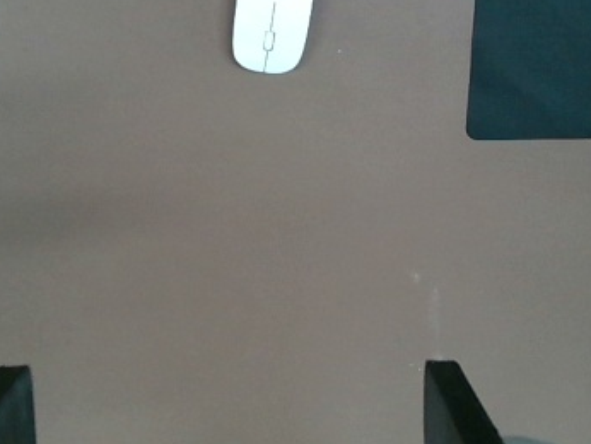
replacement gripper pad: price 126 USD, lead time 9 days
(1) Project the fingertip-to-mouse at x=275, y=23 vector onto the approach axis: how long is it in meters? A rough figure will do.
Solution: 0.36 m
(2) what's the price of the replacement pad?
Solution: The replacement gripper pad costs 126 USD.
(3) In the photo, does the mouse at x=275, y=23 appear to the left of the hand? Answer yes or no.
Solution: no
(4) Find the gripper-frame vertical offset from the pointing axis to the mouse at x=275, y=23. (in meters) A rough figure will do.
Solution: up: 0.11 m
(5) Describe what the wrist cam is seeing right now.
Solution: A mostly bare brownish-grey surface, with a white computer mouse partly cut off at the top edge. A dark teal flat item with a rounded corner sits in the top right. Two dark gripper fingers show at the bottom edge.
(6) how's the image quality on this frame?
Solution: It's a bit soft and grainy, with fairly dull, muted lighting.
